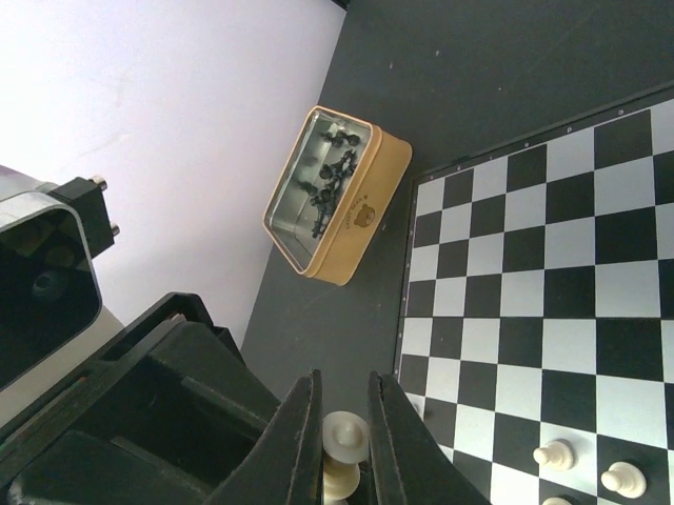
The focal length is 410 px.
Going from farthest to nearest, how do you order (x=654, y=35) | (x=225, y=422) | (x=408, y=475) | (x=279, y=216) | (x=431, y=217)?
(x=279, y=216), (x=431, y=217), (x=654, y=35), (x=225, y=422), (x=408, y=475)

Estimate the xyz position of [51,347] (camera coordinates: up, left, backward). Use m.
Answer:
(-0.025, 0.076, -0.109)

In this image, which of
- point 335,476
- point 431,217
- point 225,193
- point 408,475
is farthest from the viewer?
point 225,193

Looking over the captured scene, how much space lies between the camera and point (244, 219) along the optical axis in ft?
2.390

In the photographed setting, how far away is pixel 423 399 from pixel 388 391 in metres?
0.270

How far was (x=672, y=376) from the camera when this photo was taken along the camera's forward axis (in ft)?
0.669

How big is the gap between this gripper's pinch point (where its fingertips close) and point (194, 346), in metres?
0.060

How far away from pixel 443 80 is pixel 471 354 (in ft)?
0.950

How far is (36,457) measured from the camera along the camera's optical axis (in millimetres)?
102

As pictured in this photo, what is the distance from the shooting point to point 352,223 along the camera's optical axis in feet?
1.464

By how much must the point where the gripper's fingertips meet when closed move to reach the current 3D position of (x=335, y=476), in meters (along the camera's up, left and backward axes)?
(-0.020, 0.002, -0.003)

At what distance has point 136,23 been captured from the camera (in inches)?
23.78

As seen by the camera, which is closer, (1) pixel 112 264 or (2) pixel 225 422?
(2) pixel 225 422

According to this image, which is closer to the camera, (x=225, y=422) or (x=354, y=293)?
(x=225, y=422)

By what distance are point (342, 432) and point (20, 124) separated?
668 millimetres

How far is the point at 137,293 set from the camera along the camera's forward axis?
66.2 cm

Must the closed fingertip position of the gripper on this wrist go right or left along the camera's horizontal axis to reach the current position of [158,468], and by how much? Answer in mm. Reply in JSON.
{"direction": "left", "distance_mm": 45}

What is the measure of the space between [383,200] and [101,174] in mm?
437

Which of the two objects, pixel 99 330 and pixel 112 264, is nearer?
pixel 99 330

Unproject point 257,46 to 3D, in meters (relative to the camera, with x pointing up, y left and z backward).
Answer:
(0.351, 0.128, -0.694)

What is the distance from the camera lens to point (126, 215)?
2.089 feet

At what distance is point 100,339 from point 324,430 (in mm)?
94

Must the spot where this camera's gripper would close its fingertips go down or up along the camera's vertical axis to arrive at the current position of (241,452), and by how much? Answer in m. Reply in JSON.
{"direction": "down", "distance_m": 0.034}

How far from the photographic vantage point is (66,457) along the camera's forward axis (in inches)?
3.96

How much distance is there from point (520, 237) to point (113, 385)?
0.268 m

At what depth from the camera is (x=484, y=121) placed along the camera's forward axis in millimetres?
370

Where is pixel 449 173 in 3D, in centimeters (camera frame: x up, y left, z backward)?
(7.3, -10.4, -37.0)
